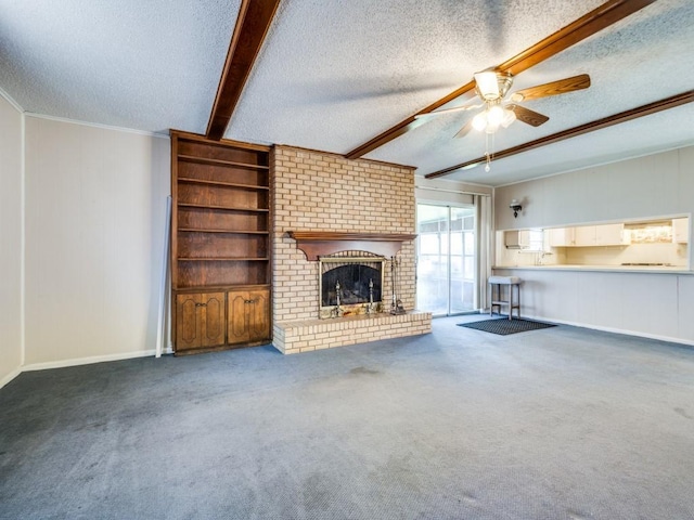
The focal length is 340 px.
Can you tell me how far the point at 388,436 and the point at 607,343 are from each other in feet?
12.6

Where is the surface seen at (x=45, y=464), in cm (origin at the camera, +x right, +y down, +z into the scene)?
(-169, 114, 192)

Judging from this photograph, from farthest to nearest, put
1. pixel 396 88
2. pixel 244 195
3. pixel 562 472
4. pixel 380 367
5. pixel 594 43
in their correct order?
pixel 244 195
pixel 380 367
pixel 396 88
pixel 594 43
pixel 562 472

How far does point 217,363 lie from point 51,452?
5.55 feet

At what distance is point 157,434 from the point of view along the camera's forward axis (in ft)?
7.31

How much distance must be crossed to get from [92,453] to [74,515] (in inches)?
21.6

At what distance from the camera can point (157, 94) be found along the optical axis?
10.1 ft

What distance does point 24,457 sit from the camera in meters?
1.98

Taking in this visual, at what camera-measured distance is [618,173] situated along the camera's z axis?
513cm

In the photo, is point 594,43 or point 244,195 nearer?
point 594,43

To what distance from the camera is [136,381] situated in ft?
10.4

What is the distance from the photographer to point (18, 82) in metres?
2.86

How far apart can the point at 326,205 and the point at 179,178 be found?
1870mm

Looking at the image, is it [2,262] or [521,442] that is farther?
[2,262]

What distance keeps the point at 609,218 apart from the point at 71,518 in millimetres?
6653

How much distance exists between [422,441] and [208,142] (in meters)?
3.99

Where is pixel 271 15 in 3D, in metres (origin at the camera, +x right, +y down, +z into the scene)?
(-0.44, -1.43, 2.01)

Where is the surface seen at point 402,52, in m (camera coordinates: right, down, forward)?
(0.39, -1.46, 2.41)

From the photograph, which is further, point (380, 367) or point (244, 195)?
point (244, 195)

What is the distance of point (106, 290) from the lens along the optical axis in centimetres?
383

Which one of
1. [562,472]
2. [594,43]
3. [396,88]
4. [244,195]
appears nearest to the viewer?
[562,472]

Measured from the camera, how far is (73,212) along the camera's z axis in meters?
3.67

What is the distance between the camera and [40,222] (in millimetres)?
3529
